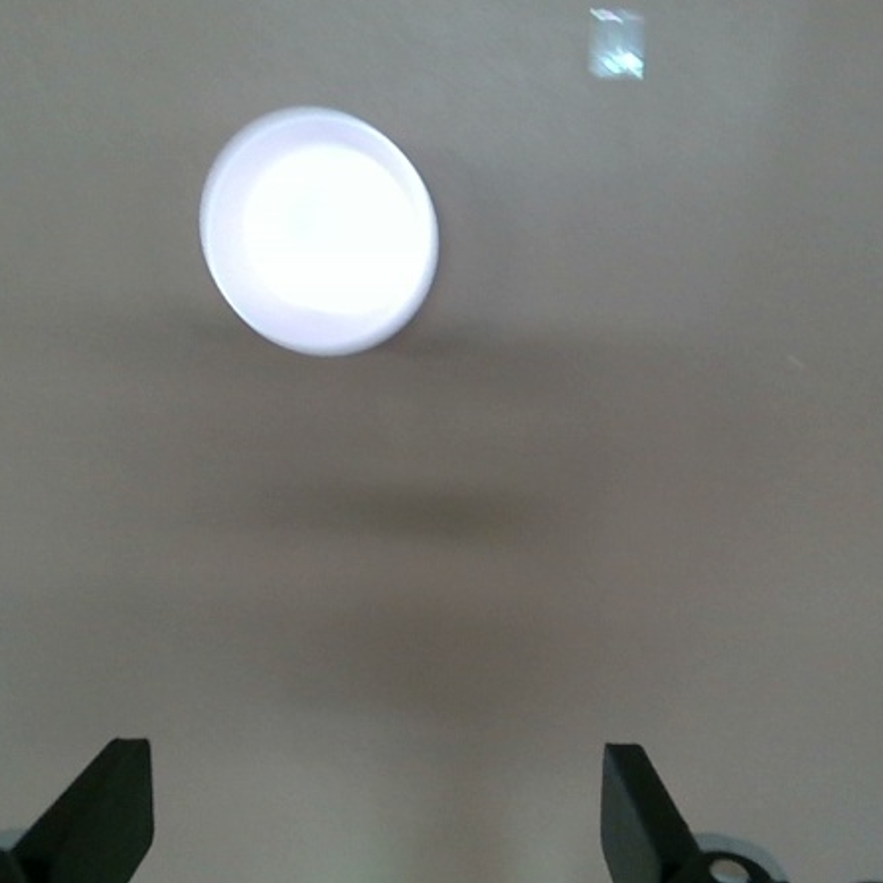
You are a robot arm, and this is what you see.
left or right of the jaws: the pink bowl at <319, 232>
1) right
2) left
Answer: 2)
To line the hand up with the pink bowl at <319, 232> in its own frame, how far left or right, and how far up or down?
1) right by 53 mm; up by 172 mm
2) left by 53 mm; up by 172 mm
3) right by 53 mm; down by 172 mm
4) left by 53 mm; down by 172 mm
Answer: 2)
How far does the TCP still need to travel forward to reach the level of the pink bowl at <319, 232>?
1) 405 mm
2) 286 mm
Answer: 2)
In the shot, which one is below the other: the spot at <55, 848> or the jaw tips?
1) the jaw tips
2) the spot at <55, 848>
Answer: 2)
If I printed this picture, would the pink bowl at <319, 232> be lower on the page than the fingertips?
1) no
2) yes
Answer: 1)
